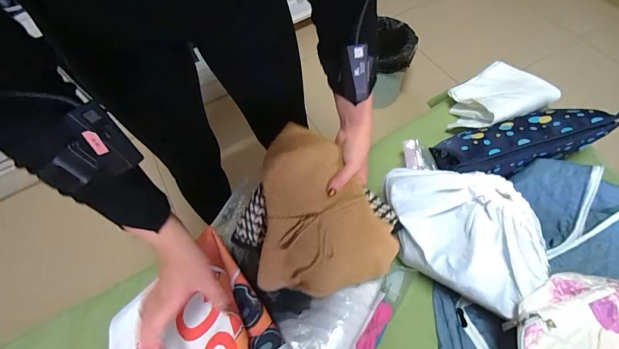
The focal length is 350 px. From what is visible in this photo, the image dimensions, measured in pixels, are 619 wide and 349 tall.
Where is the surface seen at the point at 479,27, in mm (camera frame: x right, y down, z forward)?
(1009, -873, 1972)

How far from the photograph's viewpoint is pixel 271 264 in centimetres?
52.2

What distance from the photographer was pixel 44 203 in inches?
54.23

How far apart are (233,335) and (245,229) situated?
0.146 metres

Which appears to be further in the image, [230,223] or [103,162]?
[230,223]

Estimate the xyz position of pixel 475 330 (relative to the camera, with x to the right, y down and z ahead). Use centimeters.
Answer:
(26.3, 24.5, 53.6)

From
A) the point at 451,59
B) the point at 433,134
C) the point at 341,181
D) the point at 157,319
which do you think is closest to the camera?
the point at 157,319

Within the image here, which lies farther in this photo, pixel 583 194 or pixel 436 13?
pixel 436 13

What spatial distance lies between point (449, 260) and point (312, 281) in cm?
19.8

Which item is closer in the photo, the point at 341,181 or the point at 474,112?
the point at 341,181

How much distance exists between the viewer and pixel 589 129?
1.787 feet

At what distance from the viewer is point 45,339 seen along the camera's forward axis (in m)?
0.644

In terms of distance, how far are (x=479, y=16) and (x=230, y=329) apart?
218.8 cm

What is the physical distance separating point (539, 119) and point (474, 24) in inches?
66.81

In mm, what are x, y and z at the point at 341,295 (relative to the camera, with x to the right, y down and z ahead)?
(52, 191, 552)

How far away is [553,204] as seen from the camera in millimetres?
564

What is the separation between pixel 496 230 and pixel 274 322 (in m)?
0.342

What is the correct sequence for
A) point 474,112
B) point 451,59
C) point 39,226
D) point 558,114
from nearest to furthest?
1. point 558,114
2. point 474,112
3. point 39,226
4. point 451,59

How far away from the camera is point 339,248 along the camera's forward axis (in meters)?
0.498

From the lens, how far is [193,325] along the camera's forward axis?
0.493m

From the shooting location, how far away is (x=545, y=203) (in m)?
0.566

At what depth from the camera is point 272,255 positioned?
0.521 metres

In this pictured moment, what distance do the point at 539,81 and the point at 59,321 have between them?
1.033 metres
